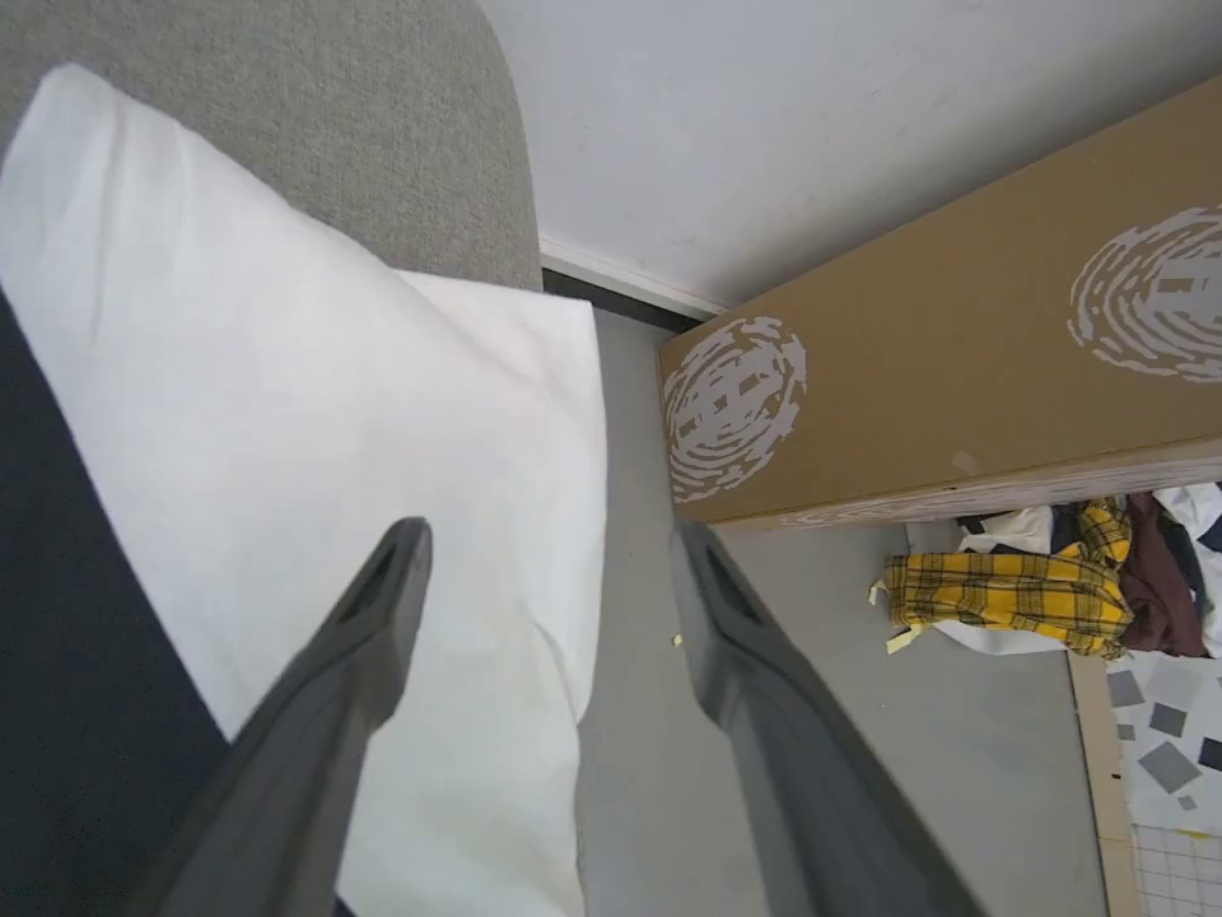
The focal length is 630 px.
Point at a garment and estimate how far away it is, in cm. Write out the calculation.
Pixel: (1164, 628)
Edges: (1157, 505), (1163, 651)
Size in the image = sqrt((1163 - 1157)^2 + (651 - 505)^2) = 146 px
True size ≈ 21.0 cm
Distance = focal length * true size / size in the image = 630 * 21.0 / 146 = 90.6 cm
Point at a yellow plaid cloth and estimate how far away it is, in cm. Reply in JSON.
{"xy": [1040, 594], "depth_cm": 86.5}
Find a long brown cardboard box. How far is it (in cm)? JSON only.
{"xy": [1091, 339], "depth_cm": 46.2}
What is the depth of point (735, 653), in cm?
8.3
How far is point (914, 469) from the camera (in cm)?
56.3
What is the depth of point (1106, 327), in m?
0.455
